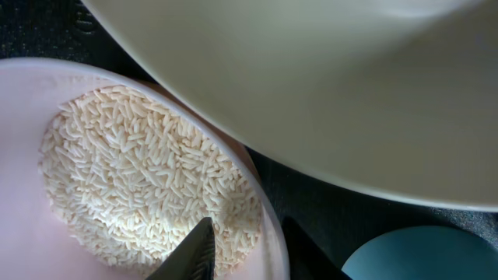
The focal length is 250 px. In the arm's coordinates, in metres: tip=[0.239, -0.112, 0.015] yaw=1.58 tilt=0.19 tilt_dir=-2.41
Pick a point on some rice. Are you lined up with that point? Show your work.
Rice: at (141, 177)
Going straight down, the gripper lands at: (248, 222)
Error right in the picture ≈ -0.043 m
Error up in the picture ≈ 0.017 m
Picture right, in the arm's axes = (cos(yaw), sin(yaw)) = (cos(1.58), sin(1.58)) = (-0.009, 1.000)
Picture up, in the arm's axes = (-sin(yaw), cos(yaw)) = (-1.000, -0.009)
Move = error right × picture right + error up × picture up = -0.043 × (-0.009, 1.000) + 0.017 × (-1.000, -0.009) = (-0.017, -0.043) m
New position = tip + move = (0.239, -0.112) + (-0.017, -0.043) = (0.222, -0.155) m
Distance to move = √((-0.017)² + (-0.043)²) = 0.046 m
Lined up (within 0.02 m)? 0.046 ≥ 0.02, so no
